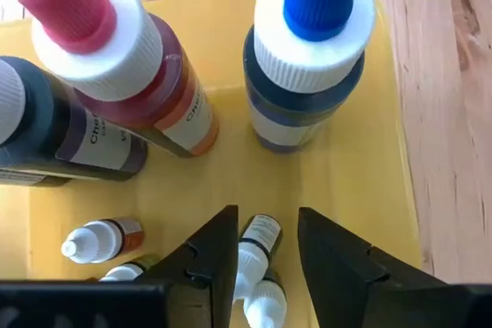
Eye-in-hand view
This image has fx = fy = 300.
Q: If the robot turns its camera a little to the right, does the white-capped bottle at (109, 237) move toward the middle of the view?
A: no
Q: Would the centre of the photo get closer to the white-capped bottle at (109, 237) if the white-capped bottle at (109, 237) were nudged slightly rightward?
A: yes
